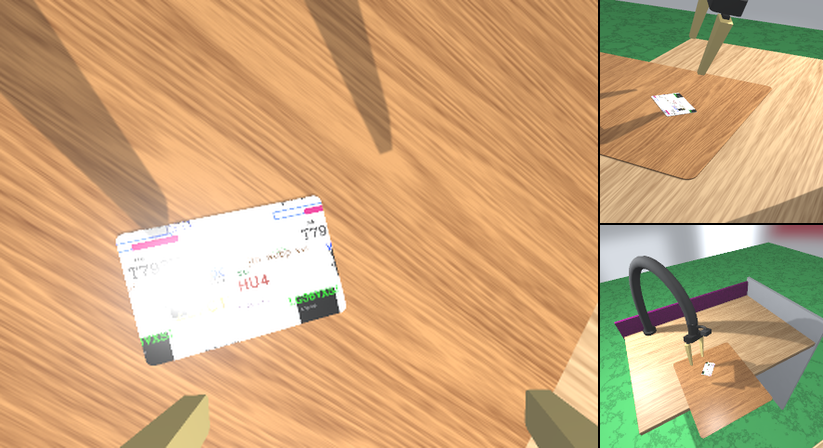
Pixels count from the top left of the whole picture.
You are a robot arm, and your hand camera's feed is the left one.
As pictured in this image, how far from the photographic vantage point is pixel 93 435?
208 mm

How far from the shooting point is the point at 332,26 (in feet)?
0.82

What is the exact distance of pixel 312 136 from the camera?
242mm

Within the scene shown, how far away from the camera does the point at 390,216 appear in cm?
24.6

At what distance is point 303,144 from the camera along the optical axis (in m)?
0.24

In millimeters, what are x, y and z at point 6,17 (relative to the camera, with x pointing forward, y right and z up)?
(220, -110, 78)

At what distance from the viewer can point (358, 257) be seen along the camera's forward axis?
0.788 feet

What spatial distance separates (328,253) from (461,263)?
2.72 inches

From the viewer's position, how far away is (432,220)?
251 mm

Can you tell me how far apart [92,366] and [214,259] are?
61mm

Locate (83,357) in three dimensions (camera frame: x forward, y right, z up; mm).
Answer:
(210, -82, -52)

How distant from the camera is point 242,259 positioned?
0.23 metres

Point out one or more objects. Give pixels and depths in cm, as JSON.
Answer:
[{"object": "card", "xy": [229, 277], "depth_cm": 22.5}]
